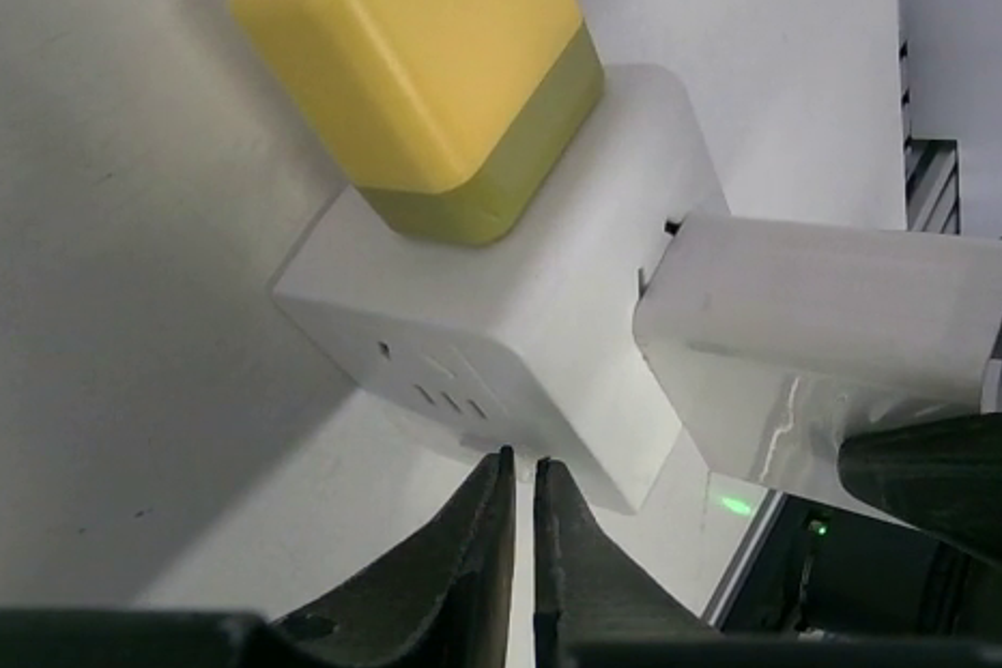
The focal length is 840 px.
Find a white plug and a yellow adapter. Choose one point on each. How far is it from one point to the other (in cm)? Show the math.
White plug: at (506, 346), depth ~ 12.2 cm
Yellow adapter: at (411, 13), depth ~ 10.5 cm
Offset across the image ~ 4.2 cm
Depth offset = 12.2 - 10.5 = 1.7 cm
Total distance = sqrt(offset across the image**2 + depth offset**2) = sqrt(4.2**2 + 1.7**2) = 4.5 cm
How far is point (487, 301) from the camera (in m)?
0.125
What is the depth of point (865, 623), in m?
0.367
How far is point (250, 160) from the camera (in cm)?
14.5
